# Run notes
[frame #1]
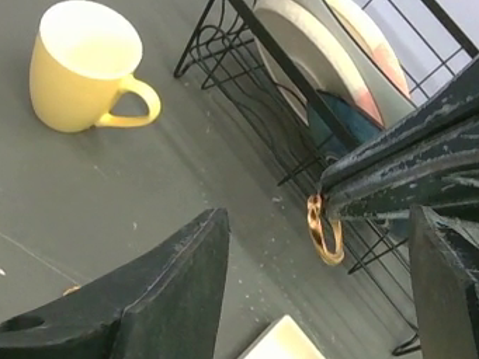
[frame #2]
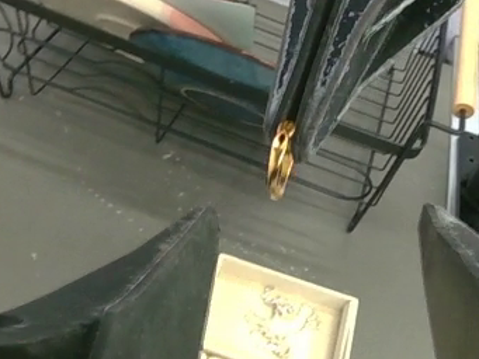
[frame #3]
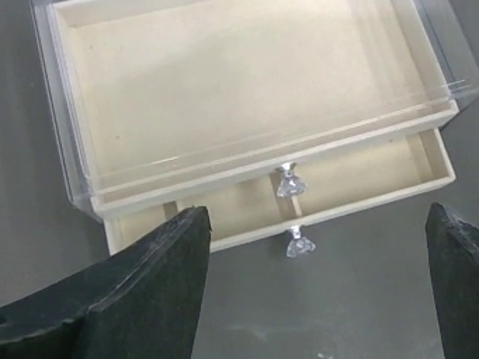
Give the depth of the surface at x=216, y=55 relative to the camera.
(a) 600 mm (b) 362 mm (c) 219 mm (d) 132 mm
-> b
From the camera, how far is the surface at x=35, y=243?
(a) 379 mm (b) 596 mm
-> a
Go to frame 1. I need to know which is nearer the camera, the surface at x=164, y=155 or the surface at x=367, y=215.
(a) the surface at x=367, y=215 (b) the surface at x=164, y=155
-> a
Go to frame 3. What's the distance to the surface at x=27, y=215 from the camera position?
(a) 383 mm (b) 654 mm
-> a
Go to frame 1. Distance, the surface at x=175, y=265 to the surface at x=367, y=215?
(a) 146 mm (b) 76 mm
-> b
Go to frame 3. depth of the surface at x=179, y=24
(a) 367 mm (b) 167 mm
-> a
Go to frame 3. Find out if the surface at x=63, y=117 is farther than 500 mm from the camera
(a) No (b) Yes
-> a
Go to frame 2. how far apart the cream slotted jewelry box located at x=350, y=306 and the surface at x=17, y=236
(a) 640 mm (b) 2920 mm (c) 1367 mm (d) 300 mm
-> d
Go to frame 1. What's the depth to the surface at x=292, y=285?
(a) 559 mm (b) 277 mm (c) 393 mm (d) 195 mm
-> a
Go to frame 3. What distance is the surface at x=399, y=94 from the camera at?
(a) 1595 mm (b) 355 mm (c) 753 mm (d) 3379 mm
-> b
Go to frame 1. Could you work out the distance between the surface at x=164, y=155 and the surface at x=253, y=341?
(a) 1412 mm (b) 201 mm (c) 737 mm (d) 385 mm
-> b
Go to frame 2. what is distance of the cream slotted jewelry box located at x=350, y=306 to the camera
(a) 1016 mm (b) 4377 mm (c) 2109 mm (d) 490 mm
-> d
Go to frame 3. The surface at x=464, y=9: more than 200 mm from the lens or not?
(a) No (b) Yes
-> b
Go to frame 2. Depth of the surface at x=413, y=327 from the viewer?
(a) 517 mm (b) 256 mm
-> a
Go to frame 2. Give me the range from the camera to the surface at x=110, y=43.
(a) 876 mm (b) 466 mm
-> b
